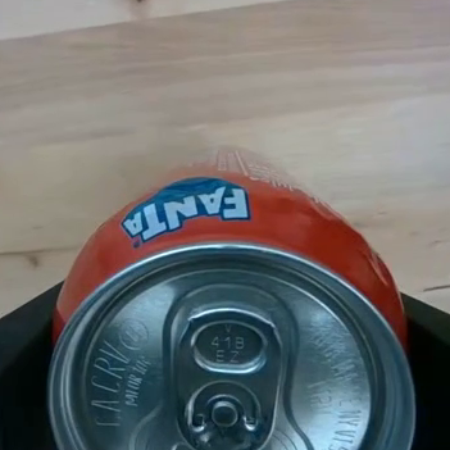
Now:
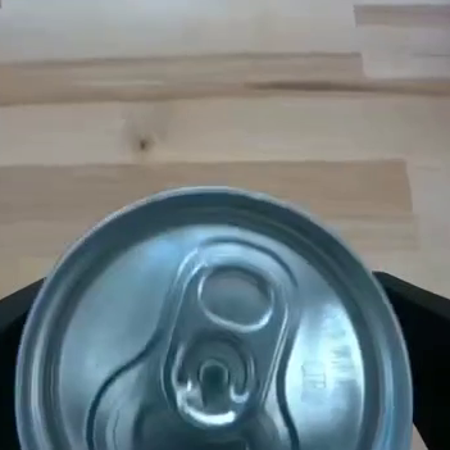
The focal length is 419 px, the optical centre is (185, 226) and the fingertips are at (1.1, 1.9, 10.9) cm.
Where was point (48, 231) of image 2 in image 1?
[59, 114]
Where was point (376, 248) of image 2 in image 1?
[404, 94]
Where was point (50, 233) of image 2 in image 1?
[62, 117]
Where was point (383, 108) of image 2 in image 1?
out of view
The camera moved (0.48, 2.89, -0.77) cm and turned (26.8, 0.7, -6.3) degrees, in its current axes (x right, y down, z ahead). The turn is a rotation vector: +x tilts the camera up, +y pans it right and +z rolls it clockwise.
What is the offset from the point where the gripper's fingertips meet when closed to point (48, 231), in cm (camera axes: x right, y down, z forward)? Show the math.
Match in image 1: (59, 114)
Lens distortion: small
Corrected for the turn = (59, 114) rotated by (-26.8, -0.7, 6.3) degrees = (58, 300)
Disparity in y = 300 - 231 = 69 px
Pixels from centre = 300 - 226 = 74 px
Depth = (focal length · move down - pixels from centre · move ahead) / disparity = (419 · 2.89 - 74 · (-0.77)) / 69 = (1210.91 - (-56.98)) / 69 = 1267.89 / 69 = 18.4 cm
Right of the camera = (x - centre x) · depth / focal length = (48 - 185) · 18.4 / 419 = -6.0 cm
Down from the camera = (y - centre y) · depth / focal length = (231 - 226) · 18.4 / 419 = 0.2 cm
Offset = (right, down, depth) - fingertips = (-6.0, 0.2, 18.4) - (1.1, 1.9, 10.9) = (-7.1, -1.7, 7.5) cm
Between the fingers? no
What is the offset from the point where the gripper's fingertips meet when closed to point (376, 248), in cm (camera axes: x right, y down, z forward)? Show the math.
Match in image 1: (404, 94)
Lens distortion: small
Corrected for the turn = (404, 94) rotated by (-26.8, -0.7, 6.3) degrees = (395, 318)
Disparity in y = 318 - 248 = 70 px
Pixels from centre = 318 - 226 = 92 px
Depth = (focal length · move down - pixels from centre · move ahead) / disparity = (419 · 2.89 - 92 · (-0.77)) / 70 = (1210.91 - (-70.84)) / 70 = 1281.75 / 70 = 18.3 cm
Right of the camera = (x - centre x) · depth / focal length = (376 - 185) · 18.3 / 419 = 8.3 cm
Down from the camera = (y - centre y) · depth / focal length = (248 - 226) · 18.3 / 419 = 1.0 cm
Offset = (right, down, depth) - fingertips = (8.3, 1.0, 18.3) - (1.1, 1.9, 10.9) = (7.2, -0.9, 7.4) cm
Between the fingers? no
